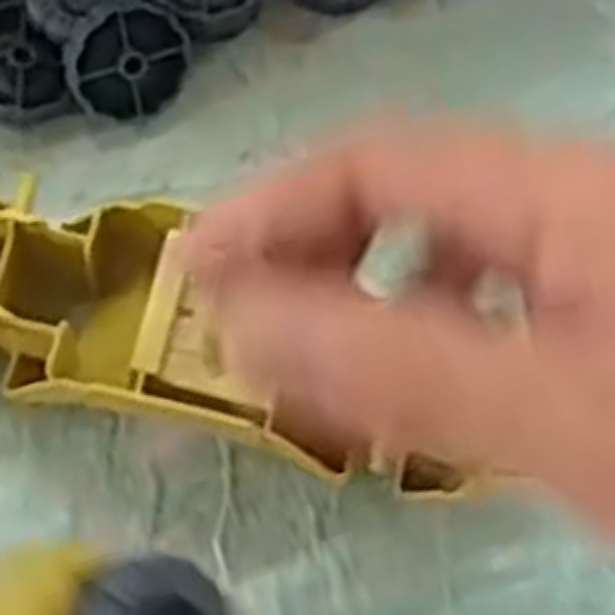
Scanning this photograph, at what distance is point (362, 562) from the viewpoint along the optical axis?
40.5 centimetres

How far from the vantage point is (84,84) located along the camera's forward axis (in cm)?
42.4

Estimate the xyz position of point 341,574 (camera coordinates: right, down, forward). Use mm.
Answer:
(9, 74, 404)

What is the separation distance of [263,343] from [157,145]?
20.9 cm

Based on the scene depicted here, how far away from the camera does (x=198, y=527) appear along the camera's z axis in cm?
40.4

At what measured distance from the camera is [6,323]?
0.375 meters

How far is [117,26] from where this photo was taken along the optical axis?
42.2cm

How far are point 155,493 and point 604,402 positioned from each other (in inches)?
7.82

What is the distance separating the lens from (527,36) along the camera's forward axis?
0.468 m

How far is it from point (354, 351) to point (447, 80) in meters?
0.233

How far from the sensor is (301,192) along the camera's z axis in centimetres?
26.6

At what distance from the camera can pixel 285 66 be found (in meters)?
0.459

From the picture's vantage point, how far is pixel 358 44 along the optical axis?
0.463 meters

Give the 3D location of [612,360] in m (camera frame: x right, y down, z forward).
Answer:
(0.050, 0.008, 0.238)

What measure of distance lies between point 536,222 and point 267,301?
5.0 cm

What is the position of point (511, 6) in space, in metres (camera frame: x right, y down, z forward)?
(0.069, -0.102, 0.470)
